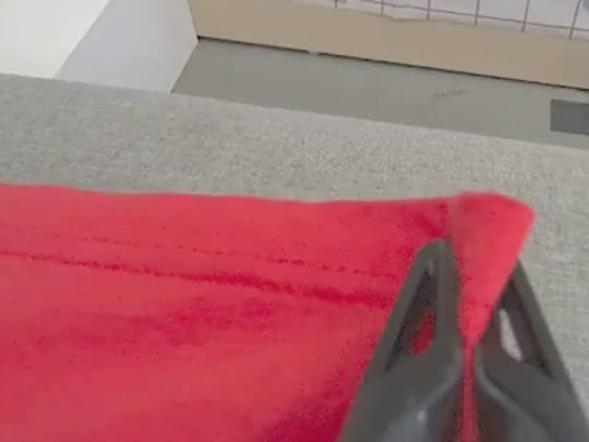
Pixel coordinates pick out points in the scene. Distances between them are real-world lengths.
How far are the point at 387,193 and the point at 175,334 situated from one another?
0.245ft

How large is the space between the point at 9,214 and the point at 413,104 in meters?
0.604

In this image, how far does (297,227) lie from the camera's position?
191mm

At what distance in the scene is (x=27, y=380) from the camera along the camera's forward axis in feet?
0.574

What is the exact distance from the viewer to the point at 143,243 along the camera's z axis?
0.198 metres

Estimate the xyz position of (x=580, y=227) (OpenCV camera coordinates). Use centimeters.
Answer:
(8.4, 0.2, 20.5)

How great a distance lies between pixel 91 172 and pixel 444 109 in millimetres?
581

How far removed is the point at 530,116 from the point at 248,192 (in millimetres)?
586

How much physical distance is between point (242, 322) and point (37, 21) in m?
0.548

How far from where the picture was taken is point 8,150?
244mm

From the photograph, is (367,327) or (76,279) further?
(76,279)

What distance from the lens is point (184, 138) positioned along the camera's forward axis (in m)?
0.250

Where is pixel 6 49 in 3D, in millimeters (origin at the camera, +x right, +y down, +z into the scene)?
(-225, -138, 629)

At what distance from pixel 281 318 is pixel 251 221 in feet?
0.101

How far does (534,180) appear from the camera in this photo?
0.731ft

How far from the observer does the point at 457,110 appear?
29.77 inches

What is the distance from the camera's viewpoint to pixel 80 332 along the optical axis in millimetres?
182

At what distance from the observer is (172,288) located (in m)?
0.188

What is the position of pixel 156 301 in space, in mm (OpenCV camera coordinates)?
(-32, 19, 186)
